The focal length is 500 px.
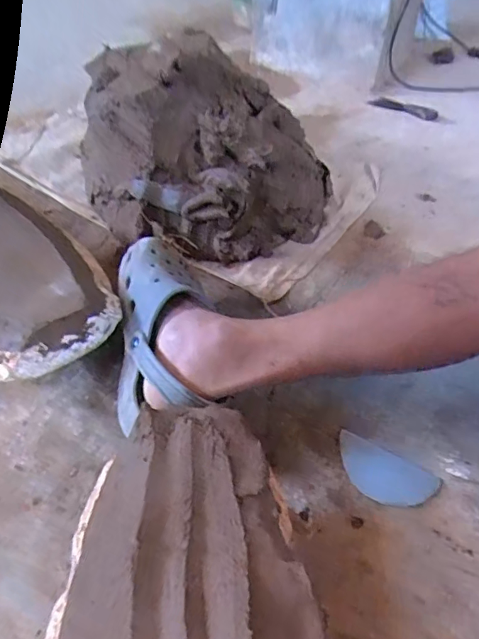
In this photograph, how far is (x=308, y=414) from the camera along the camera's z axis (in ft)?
1.89

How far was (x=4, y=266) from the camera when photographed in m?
0.61

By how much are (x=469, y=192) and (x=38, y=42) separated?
1115 millimetres

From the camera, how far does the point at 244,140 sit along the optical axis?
29.69 inches

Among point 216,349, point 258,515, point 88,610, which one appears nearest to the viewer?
point 88,610

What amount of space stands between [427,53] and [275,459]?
5.292 feet

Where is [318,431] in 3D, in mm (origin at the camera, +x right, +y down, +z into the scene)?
(88, 125, 563)

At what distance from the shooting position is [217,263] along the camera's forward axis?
0.76 metres

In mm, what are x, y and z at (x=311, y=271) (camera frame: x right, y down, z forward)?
(108, -72, 756)

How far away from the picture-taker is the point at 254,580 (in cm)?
37.7

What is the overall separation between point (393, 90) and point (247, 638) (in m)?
1.34

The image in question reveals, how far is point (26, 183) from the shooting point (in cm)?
91.5

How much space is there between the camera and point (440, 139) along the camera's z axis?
1155 mm

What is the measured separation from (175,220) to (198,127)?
14.9 cm

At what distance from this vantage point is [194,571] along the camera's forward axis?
1.259ft

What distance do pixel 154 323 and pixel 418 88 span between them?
1.13 m

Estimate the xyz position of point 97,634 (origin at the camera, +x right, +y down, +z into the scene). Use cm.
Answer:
(-10.0, 22.3, 35.6)

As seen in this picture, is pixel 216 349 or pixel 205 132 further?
pixel 205 132

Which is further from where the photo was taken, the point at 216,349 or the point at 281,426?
the point at 281,426

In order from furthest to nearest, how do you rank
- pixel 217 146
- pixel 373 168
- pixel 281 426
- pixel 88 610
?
pixel 373 168 → pixel 217 146 → pixel 281 426 → pixel 88 610

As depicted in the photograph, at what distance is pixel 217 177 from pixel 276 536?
19.98 inches

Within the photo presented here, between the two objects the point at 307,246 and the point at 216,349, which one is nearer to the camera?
the point at 216,349

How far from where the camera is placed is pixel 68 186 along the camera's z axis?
92.6 centimetres
